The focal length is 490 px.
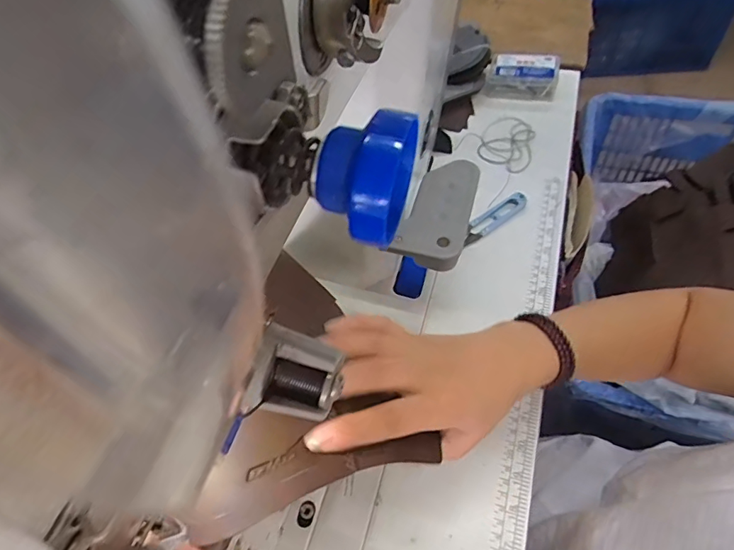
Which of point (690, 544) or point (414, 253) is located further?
point (414, 253)

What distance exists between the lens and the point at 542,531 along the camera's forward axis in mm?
446

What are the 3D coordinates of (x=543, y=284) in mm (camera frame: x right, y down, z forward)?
(176, 10, 490)

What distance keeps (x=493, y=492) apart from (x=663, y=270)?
0.411m

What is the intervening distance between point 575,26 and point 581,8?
31mm

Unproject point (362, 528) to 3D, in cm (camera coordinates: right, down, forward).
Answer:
(-0.4, 19.4, 37.7)

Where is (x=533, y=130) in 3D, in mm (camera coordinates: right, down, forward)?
(207, -180, 612)

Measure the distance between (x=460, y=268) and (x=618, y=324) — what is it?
6.79 inches

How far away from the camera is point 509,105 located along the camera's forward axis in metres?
0.650

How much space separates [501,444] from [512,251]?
19.9 centimetres

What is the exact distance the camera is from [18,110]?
0.557ft

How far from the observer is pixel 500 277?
493 mm

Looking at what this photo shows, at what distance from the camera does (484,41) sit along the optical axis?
0.680 metres

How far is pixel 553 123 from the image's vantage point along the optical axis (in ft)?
2.040

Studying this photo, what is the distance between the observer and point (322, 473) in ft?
0.787

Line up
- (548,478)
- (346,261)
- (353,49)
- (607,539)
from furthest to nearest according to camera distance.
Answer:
1. (548,478)
2. (346,261)
3. (607,539)
4. (353,49)

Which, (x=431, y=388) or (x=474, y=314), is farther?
(x=474, y=314)

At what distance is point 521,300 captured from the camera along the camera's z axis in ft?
1.569

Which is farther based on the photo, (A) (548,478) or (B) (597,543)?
(A) (548,478)

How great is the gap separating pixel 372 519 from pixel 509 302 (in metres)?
0.233

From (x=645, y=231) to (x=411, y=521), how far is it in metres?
0.523

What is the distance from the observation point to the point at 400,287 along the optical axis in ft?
1.645

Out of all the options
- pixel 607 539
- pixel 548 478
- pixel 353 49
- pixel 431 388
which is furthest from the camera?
pixel 548 478
